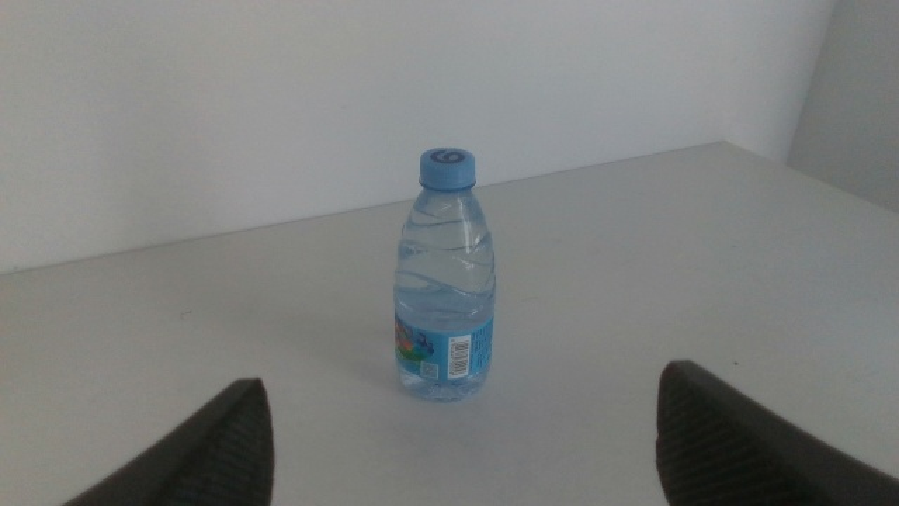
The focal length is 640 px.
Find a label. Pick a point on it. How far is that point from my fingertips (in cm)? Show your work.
Where the fingertips would meet: pixel (471, 419), depth: about 11.9 cm
Label: pixel (438, 356), depth: about 39.9 cm
Forward = object depth - fingertip depth = 39.9 - 11.9 = 28.0 cm
Right of the fingertips: about -1.1 cm
Down from the fingertips: about 3.3 cm
Distance = sqrt(forward^2 + right^2 + down^2) = sqrt(28.0^2 + (-1.1)^2 + 3.3^2) = 28.2 cm
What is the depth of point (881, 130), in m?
0.842
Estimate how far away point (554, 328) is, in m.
0.495
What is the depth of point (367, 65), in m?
0.586
